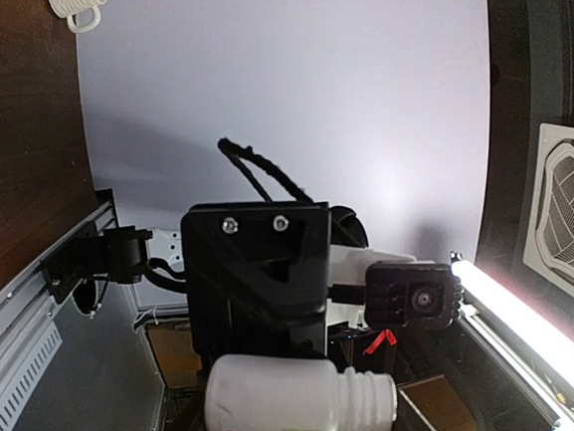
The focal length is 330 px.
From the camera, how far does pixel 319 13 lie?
2.036 ft

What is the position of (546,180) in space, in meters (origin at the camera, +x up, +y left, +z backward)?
(0.227, -1.510, -1.546)

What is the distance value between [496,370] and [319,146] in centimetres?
56.4

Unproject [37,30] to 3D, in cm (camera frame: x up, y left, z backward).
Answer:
(29.6, 39.1, -37.2)

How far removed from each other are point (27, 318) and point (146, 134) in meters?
0.44

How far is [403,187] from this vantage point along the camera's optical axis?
75.8 centimetres

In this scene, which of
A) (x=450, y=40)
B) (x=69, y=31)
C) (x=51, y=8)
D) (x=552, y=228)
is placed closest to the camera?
(x=51, y=8)

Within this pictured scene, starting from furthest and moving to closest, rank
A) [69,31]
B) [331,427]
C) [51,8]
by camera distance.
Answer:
1. [69,31]
2. [51,8]
3. [331,427]

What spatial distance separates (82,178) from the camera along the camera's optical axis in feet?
1.80

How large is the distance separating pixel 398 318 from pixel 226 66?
2.023ft

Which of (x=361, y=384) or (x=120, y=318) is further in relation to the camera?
(x=120, y=318)

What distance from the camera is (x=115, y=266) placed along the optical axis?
45.1 cm

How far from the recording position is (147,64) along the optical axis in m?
0.60

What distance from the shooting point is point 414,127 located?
0.72 m

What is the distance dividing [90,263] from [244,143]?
0.38 m

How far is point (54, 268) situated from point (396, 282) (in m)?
0.47

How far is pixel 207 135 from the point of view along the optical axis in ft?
2.19

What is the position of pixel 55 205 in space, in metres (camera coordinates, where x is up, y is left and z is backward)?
(0.021, 0.369, -0.447)

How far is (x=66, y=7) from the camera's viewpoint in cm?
40.9

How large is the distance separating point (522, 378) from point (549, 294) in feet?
5.83

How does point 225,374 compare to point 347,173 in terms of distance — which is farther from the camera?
point 347,173

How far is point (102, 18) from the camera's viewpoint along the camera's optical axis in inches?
21.92

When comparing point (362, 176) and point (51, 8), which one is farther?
point (362, 176)
